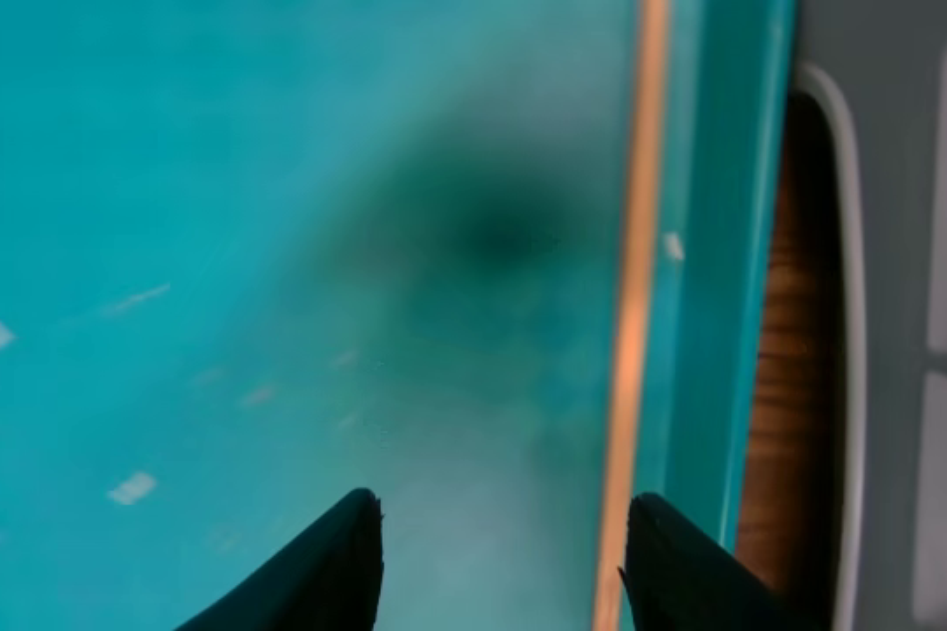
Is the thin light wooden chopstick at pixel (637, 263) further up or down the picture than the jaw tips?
up
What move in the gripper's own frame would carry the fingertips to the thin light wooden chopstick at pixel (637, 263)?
right by 33 millimetres, up by 24 millimetres, forward by 62 millimetres
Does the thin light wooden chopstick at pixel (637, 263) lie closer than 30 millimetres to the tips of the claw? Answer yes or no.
no
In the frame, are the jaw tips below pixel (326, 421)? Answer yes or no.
yes
